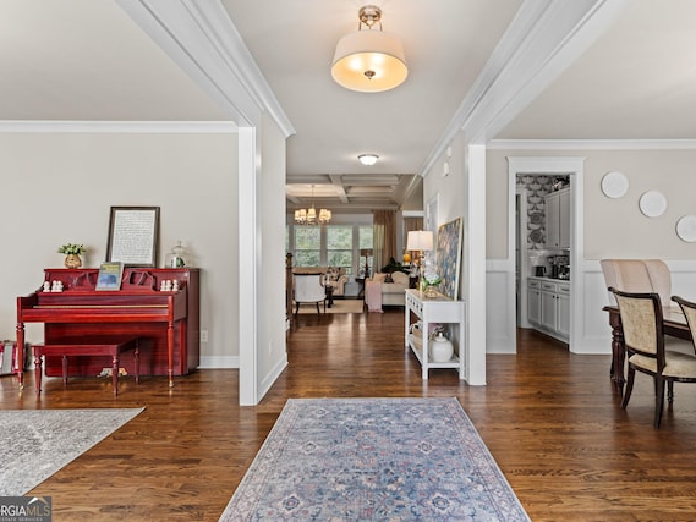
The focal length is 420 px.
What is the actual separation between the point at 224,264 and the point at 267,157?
1277 mm

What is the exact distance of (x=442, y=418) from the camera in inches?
114

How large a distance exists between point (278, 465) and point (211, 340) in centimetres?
240

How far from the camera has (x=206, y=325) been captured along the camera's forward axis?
441cm

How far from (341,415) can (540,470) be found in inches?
52.7

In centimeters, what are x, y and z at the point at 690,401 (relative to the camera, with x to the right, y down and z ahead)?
(273, 112, 320)

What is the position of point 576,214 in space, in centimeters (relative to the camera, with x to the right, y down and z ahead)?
(274, -56, 487)

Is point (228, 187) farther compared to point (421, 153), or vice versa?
point (421, 153)

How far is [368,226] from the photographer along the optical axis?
12070mm

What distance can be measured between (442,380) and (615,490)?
76.1 inches

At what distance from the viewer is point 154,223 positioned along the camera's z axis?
437 cm

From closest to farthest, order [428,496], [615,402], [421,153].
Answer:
[428,496], [615,402], [421,153]

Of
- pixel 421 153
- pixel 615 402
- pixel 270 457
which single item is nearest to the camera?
pixel 270 457

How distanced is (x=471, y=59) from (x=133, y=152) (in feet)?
11.3

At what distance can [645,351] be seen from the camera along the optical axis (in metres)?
2.84

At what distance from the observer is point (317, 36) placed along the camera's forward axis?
261 centimetres

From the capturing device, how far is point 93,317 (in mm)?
3735

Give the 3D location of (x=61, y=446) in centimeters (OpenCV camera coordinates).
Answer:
(-172, 112, 258)

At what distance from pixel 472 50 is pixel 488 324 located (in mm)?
3213

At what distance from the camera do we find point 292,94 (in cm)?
356

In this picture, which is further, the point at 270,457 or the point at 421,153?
the point at 421,153

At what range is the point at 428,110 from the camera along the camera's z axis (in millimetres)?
3898

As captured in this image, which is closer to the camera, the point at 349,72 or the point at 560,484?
the point at 560,484
